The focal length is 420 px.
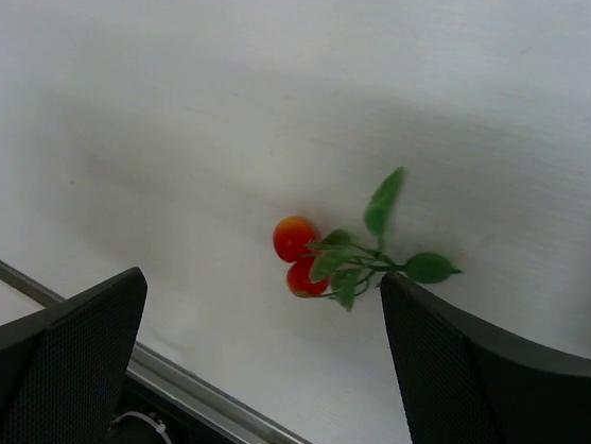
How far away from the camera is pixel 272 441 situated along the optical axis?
327 millimetres

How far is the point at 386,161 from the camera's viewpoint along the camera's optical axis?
8.18 inches

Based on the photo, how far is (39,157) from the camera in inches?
13.08

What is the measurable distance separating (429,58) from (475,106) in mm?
29

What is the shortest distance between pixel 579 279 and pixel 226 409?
275 millimetres

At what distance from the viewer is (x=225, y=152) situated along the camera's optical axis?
0.248m

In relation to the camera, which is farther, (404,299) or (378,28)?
(378,28)

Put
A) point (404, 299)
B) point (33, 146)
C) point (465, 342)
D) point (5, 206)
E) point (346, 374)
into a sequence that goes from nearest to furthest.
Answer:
point (465, 342)
point (404, 299)
point (346, 374)
point (33, 146)
point (5, 206)

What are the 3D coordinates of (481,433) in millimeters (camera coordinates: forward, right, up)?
(76, 34, -39)

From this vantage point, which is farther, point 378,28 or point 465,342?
point 378,28

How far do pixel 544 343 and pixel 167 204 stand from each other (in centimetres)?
23.8

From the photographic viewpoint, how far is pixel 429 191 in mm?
204

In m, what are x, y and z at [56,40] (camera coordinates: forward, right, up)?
(0.277, -0.163, 0.123)

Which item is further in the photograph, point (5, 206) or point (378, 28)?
point (5, 206)

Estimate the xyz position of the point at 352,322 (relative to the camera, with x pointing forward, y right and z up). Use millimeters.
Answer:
(252, 35, -61)

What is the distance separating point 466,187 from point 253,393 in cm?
22.4

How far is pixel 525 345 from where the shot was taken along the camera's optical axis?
8.4 cm

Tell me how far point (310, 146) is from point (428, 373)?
0.477 feet

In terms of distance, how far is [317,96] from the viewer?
0.211m

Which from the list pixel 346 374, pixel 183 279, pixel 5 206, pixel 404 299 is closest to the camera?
pixel 404 299

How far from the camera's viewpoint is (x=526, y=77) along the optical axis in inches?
6.69

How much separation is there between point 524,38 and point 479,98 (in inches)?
1.04

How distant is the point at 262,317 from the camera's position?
284mm
